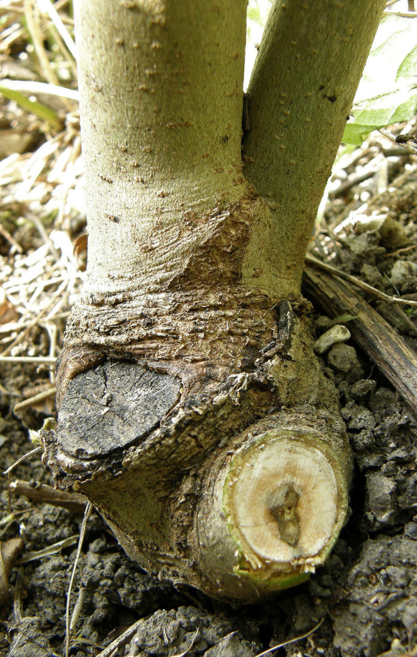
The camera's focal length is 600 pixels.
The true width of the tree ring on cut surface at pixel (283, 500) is 23 mm.
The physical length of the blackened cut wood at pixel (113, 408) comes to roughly 29 mm.
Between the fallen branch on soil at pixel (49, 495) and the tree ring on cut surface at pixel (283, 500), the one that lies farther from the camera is the fallen branch on soil.
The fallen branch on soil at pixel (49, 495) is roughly 5 mm across.
